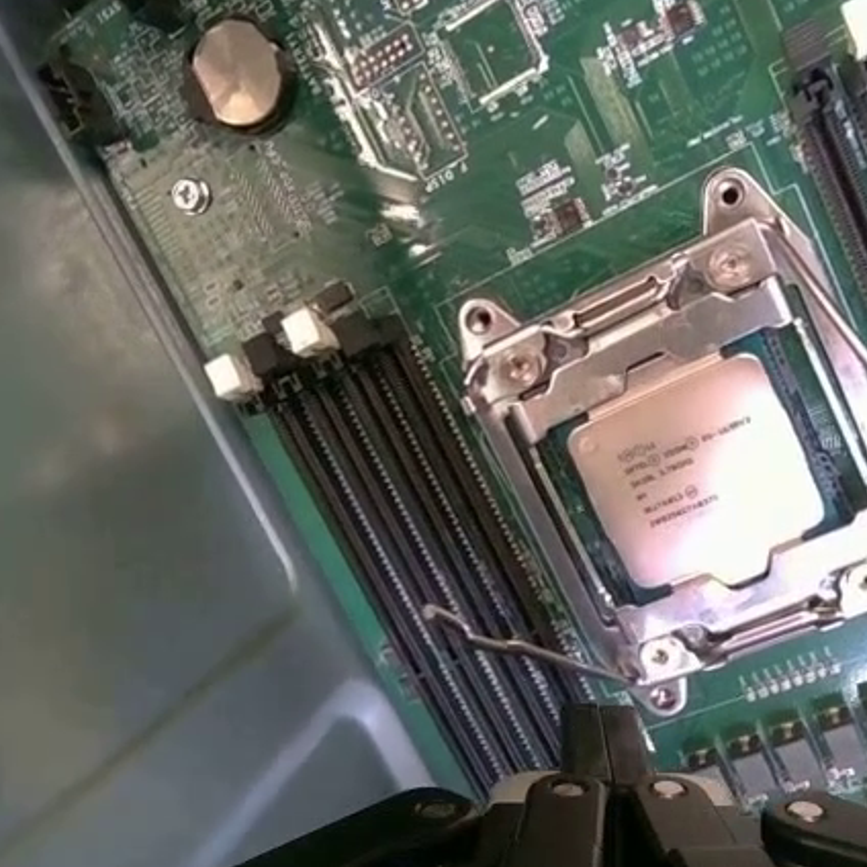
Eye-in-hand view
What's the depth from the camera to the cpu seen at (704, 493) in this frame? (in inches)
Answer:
6.5 inches.
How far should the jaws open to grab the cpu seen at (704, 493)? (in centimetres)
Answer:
4.3 centimetres.
